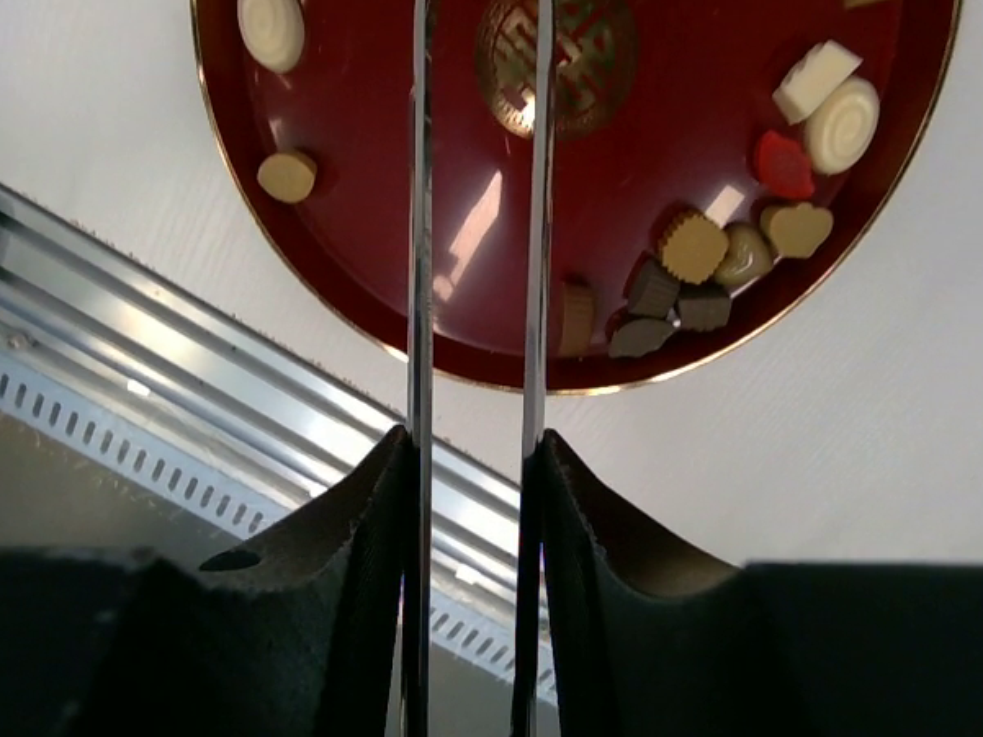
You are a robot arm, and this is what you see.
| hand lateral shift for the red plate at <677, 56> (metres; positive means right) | 0.08 |
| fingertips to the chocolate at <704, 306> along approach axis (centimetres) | 13 |
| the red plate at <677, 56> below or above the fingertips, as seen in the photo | above |
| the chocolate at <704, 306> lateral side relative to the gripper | right |
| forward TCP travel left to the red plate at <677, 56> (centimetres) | 19 |
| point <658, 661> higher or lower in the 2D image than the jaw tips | lower |
